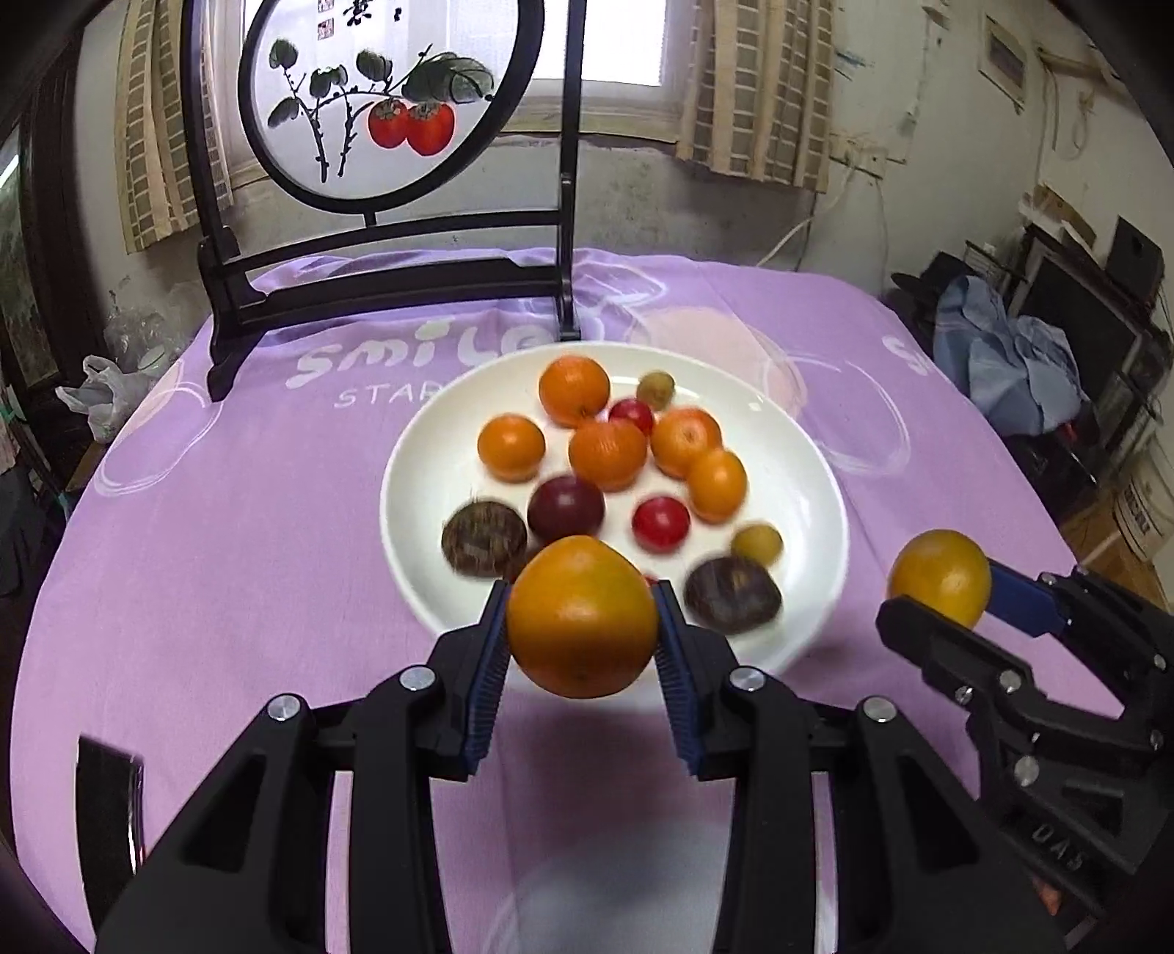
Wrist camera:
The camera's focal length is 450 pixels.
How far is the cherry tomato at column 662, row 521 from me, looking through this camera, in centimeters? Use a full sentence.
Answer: The cherry tomato at column 662, row 521 sits 22.0 centimeters from the camera.
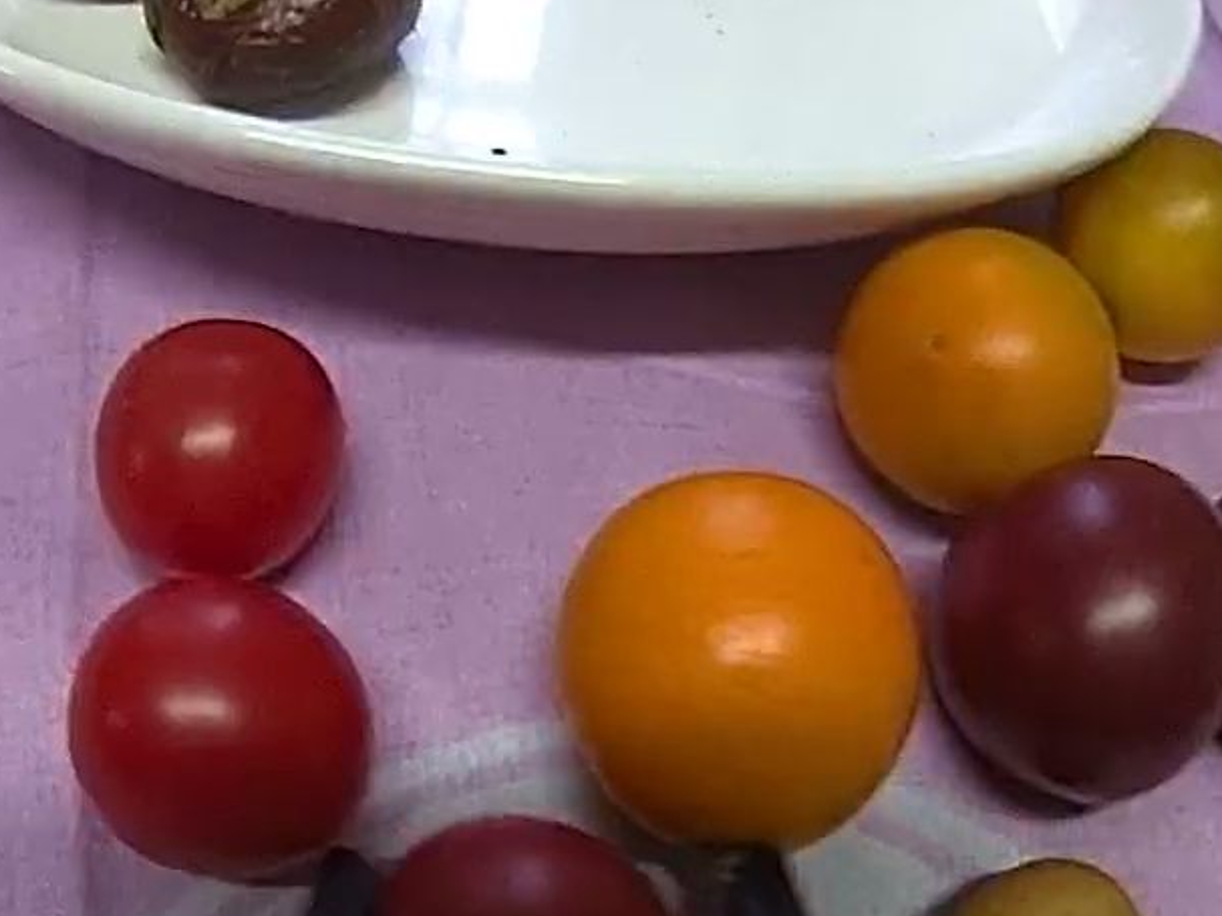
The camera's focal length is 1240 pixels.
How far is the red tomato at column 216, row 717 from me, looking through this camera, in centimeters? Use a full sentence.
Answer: The red tomato at column 216, row 717 sits 10.8 centimeters from the camera.
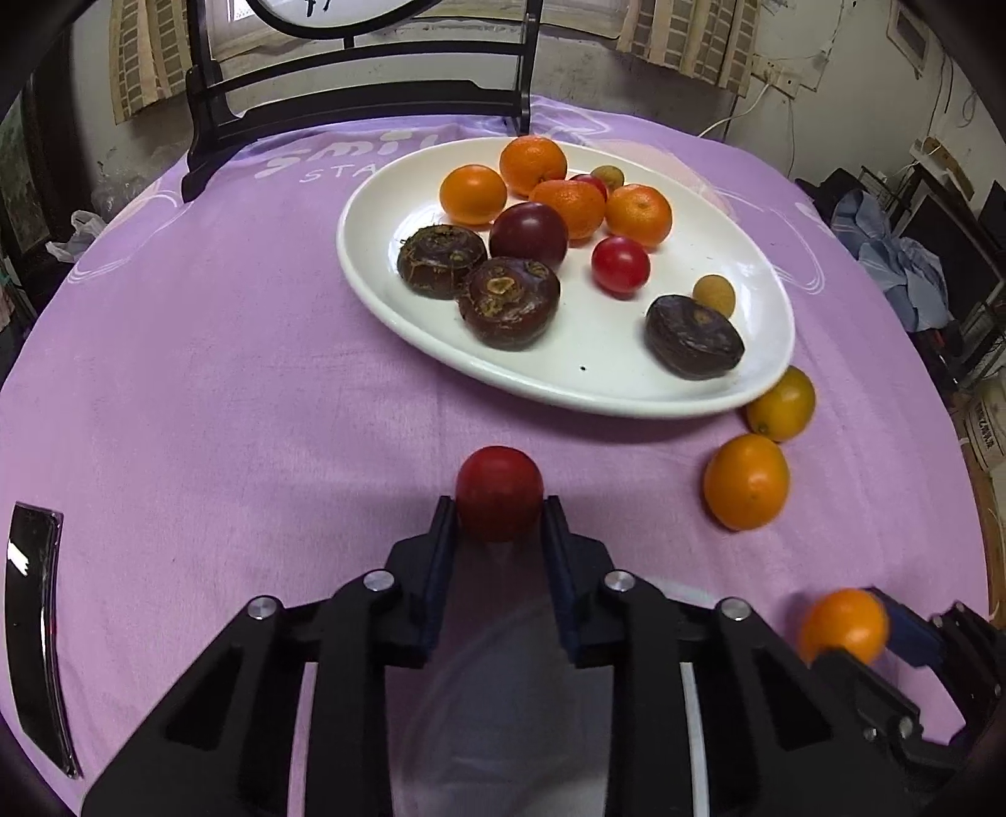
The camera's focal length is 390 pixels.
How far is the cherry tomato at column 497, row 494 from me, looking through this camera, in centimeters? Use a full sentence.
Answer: The cherry tomato at column 497, row 494 sits 11.3 centimeters from the camera.
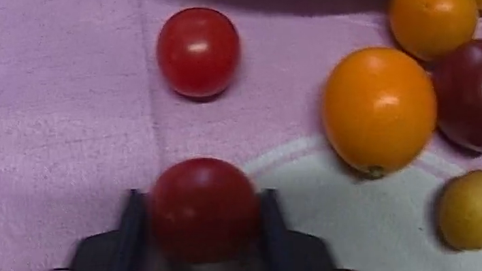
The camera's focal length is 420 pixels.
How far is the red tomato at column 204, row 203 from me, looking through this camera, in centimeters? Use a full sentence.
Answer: The red tomato at column 204, row 203 sits 10.3 centimeters from the camera.
